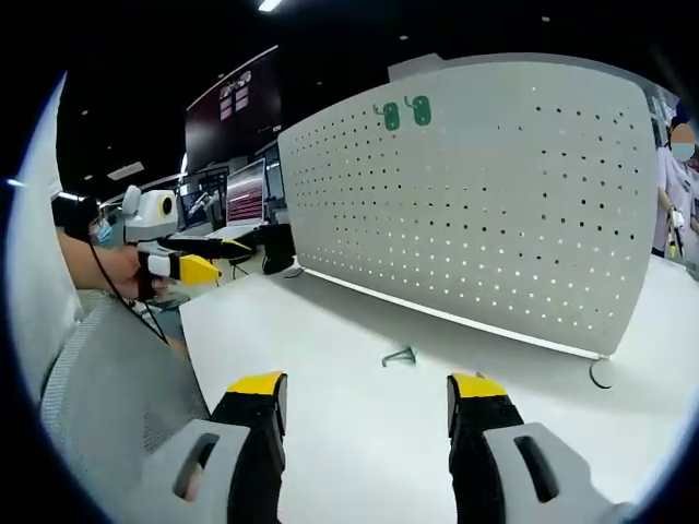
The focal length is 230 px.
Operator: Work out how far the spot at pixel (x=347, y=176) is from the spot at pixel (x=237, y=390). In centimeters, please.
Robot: It's about 37.7 centimeters.
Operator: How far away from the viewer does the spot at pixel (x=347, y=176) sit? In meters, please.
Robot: It's 0.385 meters away.
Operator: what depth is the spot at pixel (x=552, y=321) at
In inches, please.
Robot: 8.9 inches or so.
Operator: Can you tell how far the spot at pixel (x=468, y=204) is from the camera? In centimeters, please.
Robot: 26.5 centimeters.
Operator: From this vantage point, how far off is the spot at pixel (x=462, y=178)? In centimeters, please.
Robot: Somewhere near 25.7 centimeters.
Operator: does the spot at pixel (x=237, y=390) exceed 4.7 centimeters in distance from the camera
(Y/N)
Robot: Y
